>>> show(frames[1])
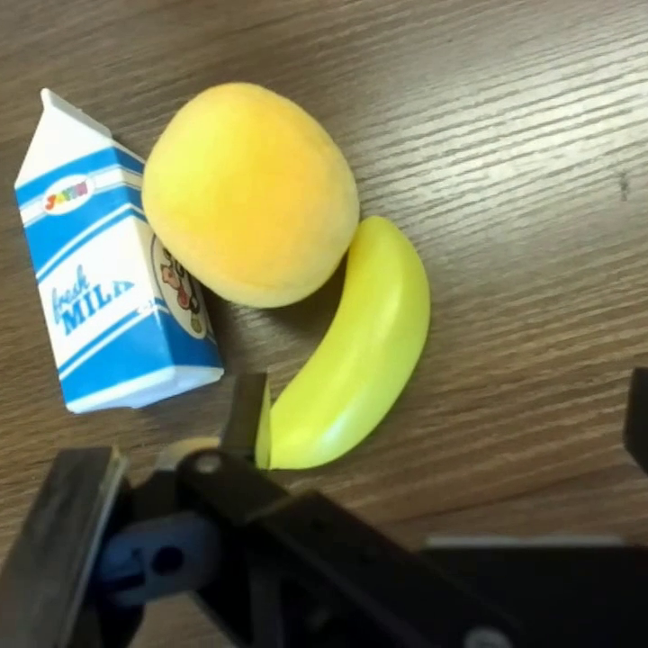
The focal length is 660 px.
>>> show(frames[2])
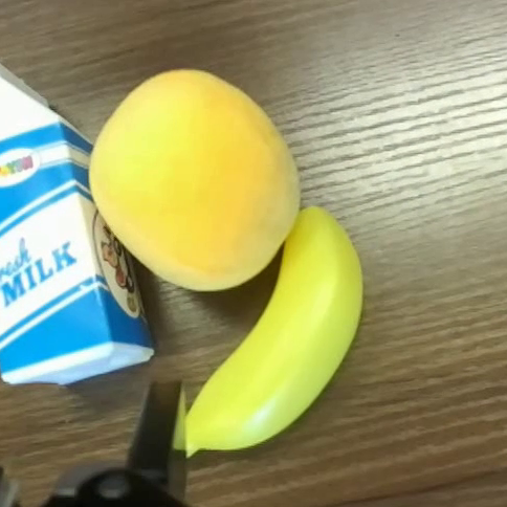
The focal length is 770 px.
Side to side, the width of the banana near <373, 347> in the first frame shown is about 3 cm.
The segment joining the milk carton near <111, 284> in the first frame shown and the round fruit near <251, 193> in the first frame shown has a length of 6 cm.
